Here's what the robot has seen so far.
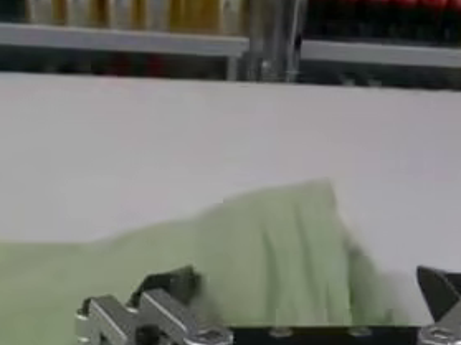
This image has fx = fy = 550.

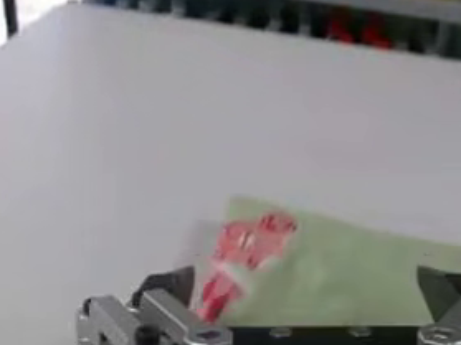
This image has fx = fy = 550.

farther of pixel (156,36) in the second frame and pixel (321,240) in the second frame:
pixel (156,36) in the second frame
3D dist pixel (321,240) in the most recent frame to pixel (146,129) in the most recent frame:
0.16m
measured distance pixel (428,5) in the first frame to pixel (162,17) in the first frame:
0.59m
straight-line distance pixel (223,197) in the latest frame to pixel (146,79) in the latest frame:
0.17m
